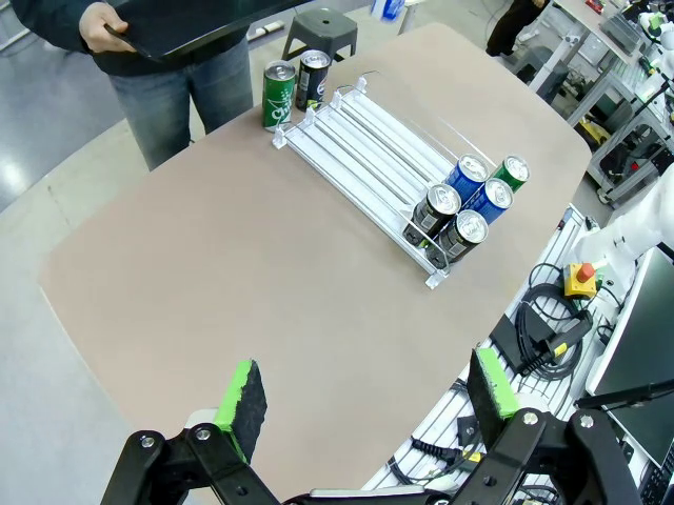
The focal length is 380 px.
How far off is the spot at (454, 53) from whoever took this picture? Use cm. 89
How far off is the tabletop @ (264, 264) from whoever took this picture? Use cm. 57
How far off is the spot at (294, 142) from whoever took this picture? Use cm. 66
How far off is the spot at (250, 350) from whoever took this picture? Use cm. 52
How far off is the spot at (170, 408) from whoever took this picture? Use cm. 47
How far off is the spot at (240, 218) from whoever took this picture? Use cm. 59
